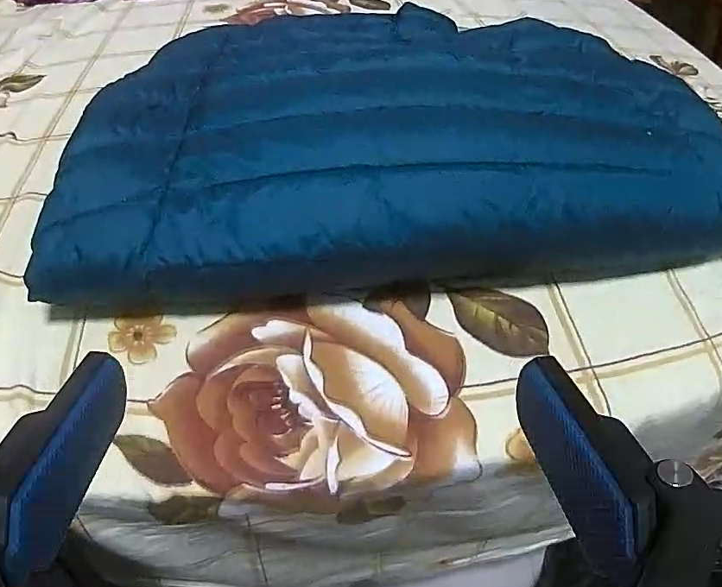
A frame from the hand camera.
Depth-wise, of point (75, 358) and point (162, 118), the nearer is point (75, 358).
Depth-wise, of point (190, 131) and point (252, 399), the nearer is point (252, 399).
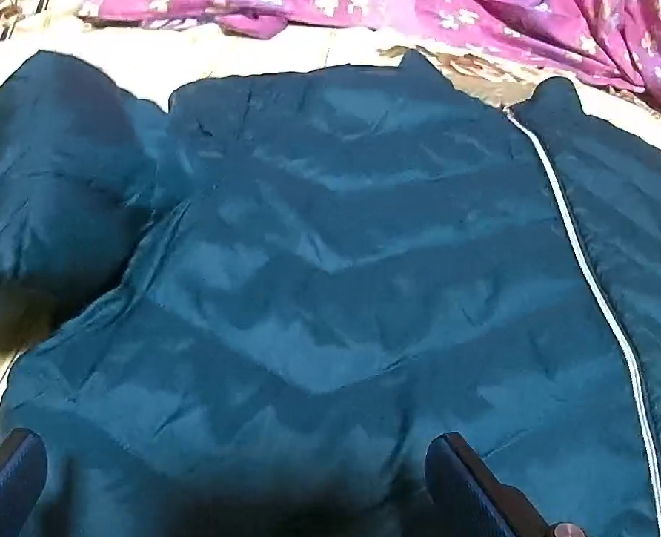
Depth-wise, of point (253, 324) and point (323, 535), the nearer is point (323, 535).
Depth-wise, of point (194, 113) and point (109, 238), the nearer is point (109, 238).
